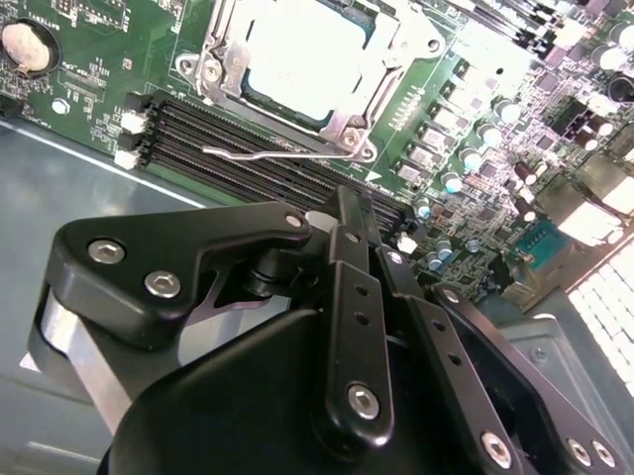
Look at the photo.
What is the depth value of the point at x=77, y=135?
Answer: Roughly 200 mm.
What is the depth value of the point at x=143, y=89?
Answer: Roughly 185 mm.
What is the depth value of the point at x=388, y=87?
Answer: Roughly 172 mm.
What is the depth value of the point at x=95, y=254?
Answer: Roughly 69 mm.
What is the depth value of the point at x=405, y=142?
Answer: Roughly 192 mm.
